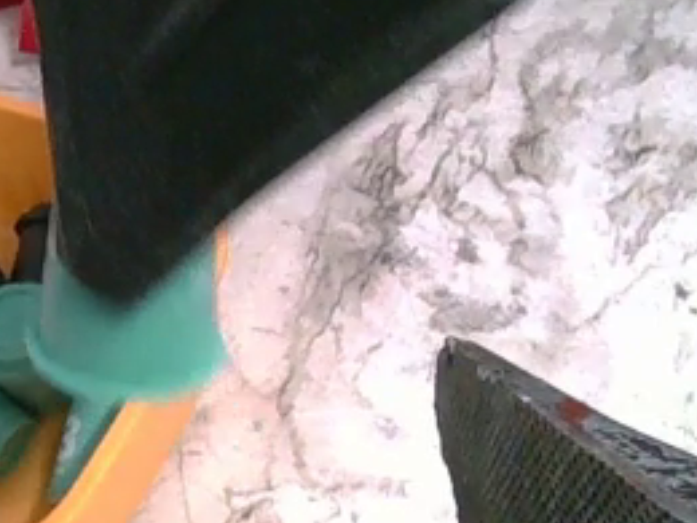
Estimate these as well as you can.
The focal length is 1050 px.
Prompt: camera to the point at <585, 317> distance pls
Response: around 37.0 centimeters

Prompt: Find the depth of the point at <668, 505>.
Response: around 9.4 centimeters

Prompt: Need to know the nearer one: the point at <650, 508> or the point at <438, 521>.
Response: the point at <650, 508>

Prompt: Which lies at the greater depth: the point at <508, 379> or the point at <406, 312>?
Response: the point at <406, 312>

